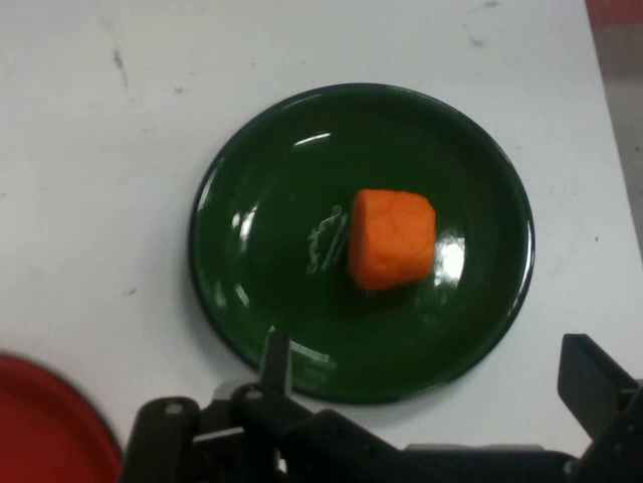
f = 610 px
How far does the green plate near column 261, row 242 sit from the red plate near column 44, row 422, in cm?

about 17.2 cm

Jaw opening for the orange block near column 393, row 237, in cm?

about 5.6 cm

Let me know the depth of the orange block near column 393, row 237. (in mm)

about 360 mm

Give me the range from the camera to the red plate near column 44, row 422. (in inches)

about 14.5 in

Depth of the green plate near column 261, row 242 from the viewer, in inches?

about 16.4 in

